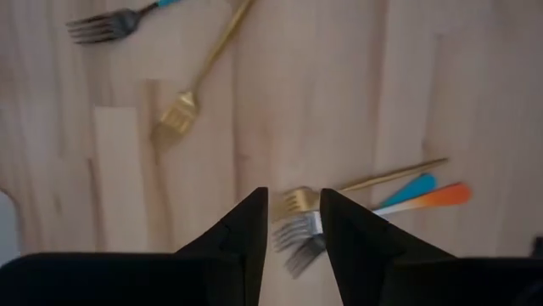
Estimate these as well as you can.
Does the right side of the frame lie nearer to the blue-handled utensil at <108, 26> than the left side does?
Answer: no
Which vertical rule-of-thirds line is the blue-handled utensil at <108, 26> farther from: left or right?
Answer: right
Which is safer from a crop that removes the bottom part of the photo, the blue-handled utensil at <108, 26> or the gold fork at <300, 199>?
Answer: the blue-handled utensil
